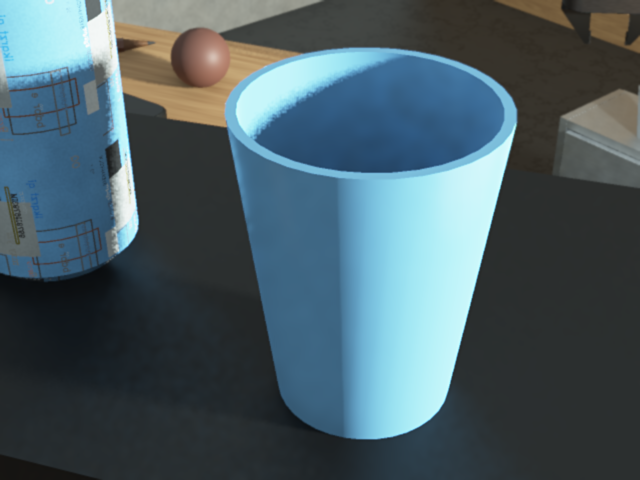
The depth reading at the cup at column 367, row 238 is 24.4 cm.
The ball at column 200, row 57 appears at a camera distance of 65.8 cm.
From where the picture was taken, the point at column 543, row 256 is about 37.1 cm away.
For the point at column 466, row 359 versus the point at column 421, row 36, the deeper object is the point at column 421, row 36.
